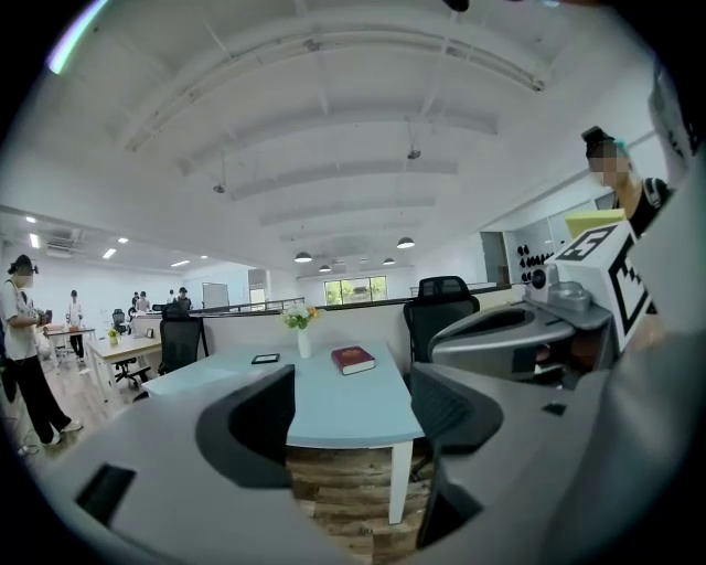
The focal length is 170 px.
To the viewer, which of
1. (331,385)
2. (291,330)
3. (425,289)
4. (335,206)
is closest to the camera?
(331,385)

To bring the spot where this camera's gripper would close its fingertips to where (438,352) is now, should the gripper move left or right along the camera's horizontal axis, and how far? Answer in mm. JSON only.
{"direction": "right", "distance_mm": 54}

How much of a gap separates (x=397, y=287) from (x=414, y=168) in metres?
4.66

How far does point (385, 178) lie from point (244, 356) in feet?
13.83

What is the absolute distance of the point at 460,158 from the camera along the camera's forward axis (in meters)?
2.80

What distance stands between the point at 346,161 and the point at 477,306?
354.0 centimetres

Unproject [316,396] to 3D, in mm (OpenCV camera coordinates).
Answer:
(-136, 400, 516)

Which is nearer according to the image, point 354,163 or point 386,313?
point 386,313

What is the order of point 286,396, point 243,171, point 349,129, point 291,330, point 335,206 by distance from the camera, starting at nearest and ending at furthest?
point 286,396 → point 291,330 → point 349,129 → point 243,171 → point 335,206

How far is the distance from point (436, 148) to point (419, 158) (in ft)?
1.40

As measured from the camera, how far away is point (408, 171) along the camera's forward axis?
3187 millimetres

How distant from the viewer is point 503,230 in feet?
11.88

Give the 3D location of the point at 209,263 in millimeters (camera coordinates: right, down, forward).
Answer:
(-4759, -682, 4410)

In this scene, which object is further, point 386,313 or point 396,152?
point 396,152

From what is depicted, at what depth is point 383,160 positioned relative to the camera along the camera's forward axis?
9.975ft

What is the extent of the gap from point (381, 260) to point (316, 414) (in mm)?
7066

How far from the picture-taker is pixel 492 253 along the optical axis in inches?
142.56

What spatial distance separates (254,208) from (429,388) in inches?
206.06

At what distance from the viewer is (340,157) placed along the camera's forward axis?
2854 mm

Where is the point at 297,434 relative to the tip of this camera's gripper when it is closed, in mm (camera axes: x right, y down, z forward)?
(-157, 340, 224)

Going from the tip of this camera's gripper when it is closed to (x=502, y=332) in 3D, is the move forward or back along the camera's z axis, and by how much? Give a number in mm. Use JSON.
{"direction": "back", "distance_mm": 23}

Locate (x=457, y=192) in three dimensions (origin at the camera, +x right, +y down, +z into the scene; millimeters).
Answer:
(2577, -2296, 3473)

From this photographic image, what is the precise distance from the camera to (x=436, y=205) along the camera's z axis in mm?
4545

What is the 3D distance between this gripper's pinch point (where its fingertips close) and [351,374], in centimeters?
65.5

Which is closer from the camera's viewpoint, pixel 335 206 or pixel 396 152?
pixel 396 152

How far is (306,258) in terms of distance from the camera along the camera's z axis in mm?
4624

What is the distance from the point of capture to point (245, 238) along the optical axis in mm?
4015
